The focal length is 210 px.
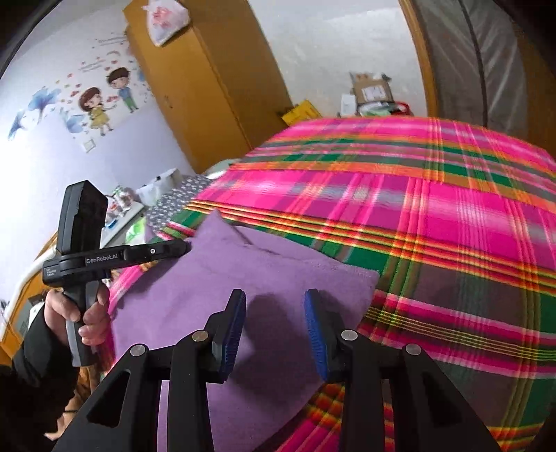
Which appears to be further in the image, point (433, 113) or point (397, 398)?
point (433, 113)

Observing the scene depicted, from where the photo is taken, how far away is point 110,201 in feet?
3.741

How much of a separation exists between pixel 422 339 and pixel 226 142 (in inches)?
52.80

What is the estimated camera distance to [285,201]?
285mm

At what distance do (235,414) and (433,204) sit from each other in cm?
25.6

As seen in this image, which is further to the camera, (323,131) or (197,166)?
(197,166)

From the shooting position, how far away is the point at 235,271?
0.168m

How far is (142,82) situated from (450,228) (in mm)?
2056

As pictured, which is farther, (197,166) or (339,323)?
(197,166)

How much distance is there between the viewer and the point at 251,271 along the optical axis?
0.532ft

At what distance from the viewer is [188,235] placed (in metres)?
0.316

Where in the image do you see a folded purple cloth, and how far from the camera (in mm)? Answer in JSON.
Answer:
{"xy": [242, 277], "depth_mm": 160}

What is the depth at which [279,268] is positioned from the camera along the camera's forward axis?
0.154 metres

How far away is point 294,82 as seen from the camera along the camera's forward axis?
1.223 metres

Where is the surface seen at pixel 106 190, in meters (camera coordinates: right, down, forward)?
(-1.275, -0.362, 1.193)

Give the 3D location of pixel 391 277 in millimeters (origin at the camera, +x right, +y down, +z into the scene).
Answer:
(91, 31, 153)

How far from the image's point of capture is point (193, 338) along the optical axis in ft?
0.248

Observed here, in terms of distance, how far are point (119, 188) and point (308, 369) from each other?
1672 millimetres
